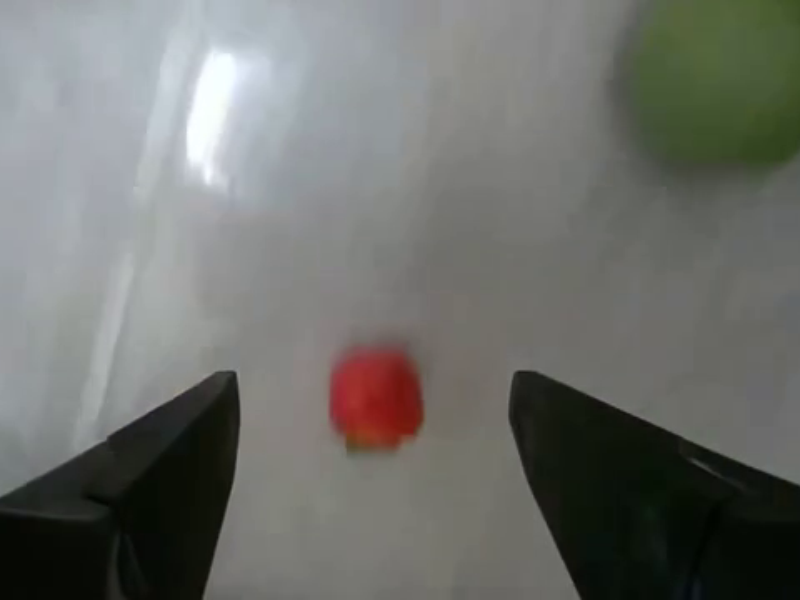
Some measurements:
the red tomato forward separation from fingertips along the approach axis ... 2.7 inches
